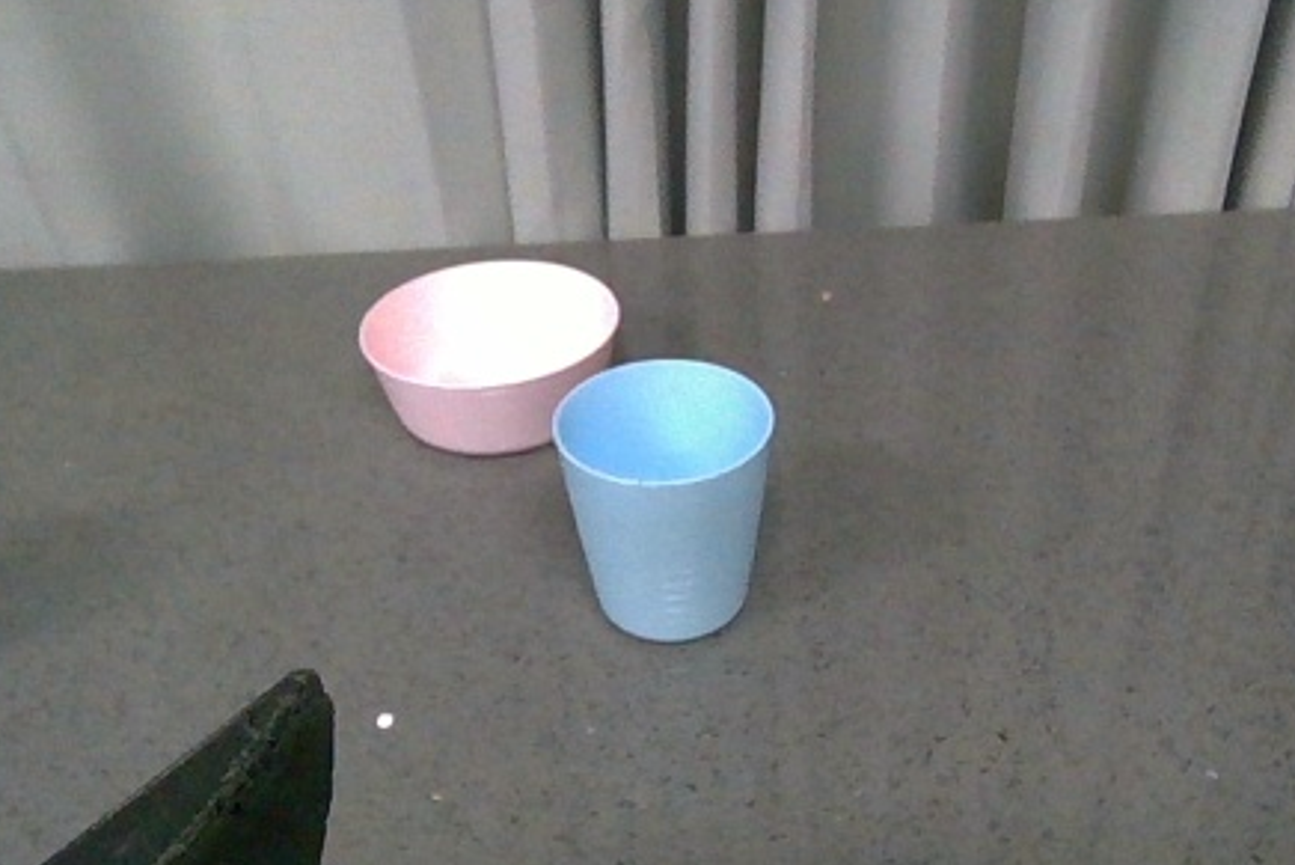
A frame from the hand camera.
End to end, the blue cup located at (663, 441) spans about 4.0 inches.
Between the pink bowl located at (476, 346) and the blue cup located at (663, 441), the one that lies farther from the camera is the pink bowl.
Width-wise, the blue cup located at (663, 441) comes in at 2.5 inches.
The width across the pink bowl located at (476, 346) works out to 4.4 inches.
